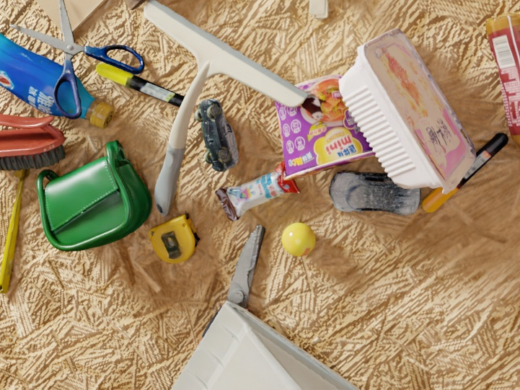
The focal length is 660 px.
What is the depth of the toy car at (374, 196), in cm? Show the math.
Opposite edges: (329, 190), (420, 195)
Physical size across the line of sight ≈ 10.7 cm
Apparent size = sqrt((420 - 329)^2 + (195 - 190)^2) = 91 px
Distance = focal length * physical size / apparent size = 660 * 10.7 / 91 = 77.6 cm
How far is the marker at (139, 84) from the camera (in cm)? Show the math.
Opposite edges: (96, 67), (182, 101)
Physical size across the line of sight ≈ 11.7 cm
Apparent size = sqrt((182 - 96)^2 + (101 - 67)^2) = 92 px
Distance = focal length * physical size / apparent size = 660 * 11.7 / 92 = 83.9 cm
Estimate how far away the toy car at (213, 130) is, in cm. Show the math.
Opposite edges: (208, 98), (224, 171)
Physical size across the line of sight ≈ 9.0 cm
Apparent size = sqrt((224 - 208)^2 + (171 - 98)^2) = 75 px
Distance = focal length * physical size / apparent size = 660 * 9.0 / 75 = 79.2 cm
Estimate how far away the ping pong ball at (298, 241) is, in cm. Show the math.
Opposite edges: (281, 239), (315, 239)
Physical size across the line of sight ≈ 4.2 cm
Apparent size = 315 - 281 = 34 px
Distance = focal length * physical size / apparent size = 660 * 4.2 / 34 = 81.5 cm
